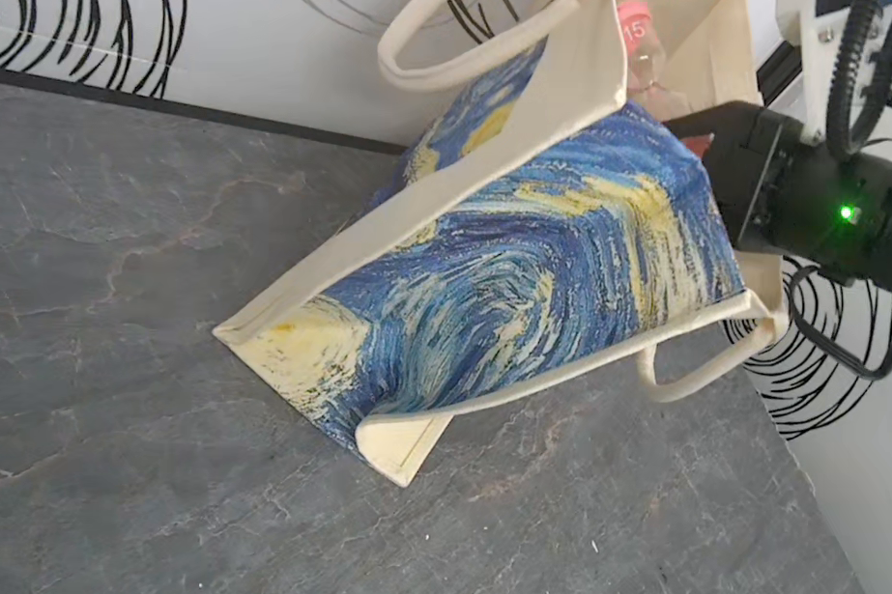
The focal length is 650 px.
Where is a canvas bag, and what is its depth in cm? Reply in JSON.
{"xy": [543, 158], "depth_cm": 29.0}
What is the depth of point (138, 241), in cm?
42.9
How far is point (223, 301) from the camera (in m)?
0.441
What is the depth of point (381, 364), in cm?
43.9
